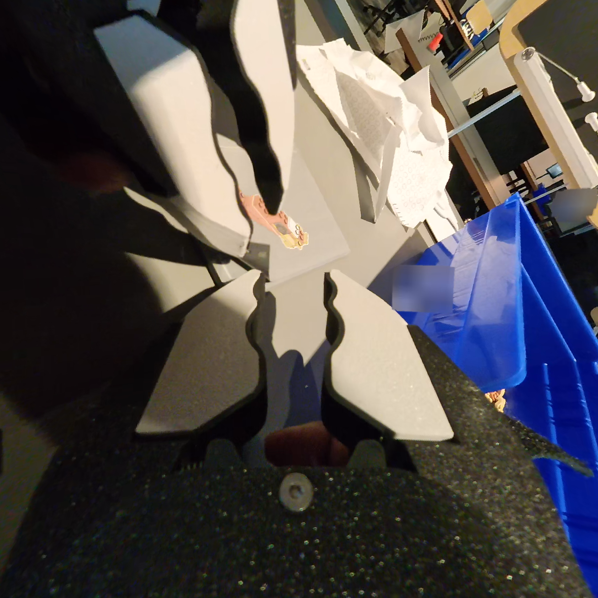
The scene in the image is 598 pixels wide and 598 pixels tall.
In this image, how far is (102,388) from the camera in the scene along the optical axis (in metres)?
0.105

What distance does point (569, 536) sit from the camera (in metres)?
0.209

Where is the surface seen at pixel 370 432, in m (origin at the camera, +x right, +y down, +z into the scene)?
(0.016, 0.031, 0.066)

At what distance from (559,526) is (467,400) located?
0.026 m

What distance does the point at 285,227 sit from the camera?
19.5 centimetres

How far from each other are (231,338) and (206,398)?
0.022 m

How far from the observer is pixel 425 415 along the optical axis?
0.068m

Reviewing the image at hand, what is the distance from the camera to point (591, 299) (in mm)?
1792

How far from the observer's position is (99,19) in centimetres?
6.0

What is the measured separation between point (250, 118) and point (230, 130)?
0.028 m

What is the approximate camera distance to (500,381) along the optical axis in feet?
0.319

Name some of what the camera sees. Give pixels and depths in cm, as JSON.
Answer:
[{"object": "booklet", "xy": [390, 138], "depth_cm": 28.4}]

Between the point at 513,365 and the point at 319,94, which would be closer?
the point at 513,365

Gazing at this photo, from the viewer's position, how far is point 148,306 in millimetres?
124

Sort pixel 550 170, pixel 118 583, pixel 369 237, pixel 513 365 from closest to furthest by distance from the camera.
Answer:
pixel 118 583 → pixel 513 365 → pixel 369 237 → pixel 550 170

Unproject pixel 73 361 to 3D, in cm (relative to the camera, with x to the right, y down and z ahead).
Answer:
(-8.1, 2.2, 10.2)

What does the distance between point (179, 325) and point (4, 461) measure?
6.3 centimetres

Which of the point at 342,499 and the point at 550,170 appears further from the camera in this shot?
the point at 550,170
